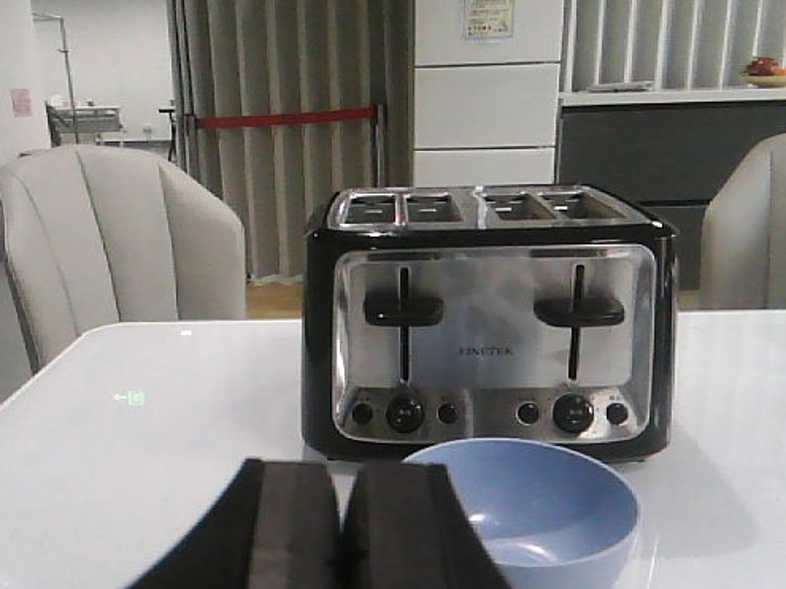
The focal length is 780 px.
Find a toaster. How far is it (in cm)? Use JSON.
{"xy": [473, 311], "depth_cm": 52.7}
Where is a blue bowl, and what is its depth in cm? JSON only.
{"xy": [551, 512], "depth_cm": 46.7}
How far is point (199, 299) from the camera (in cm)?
164.0
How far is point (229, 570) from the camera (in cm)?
8.5
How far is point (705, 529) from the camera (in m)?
0.488
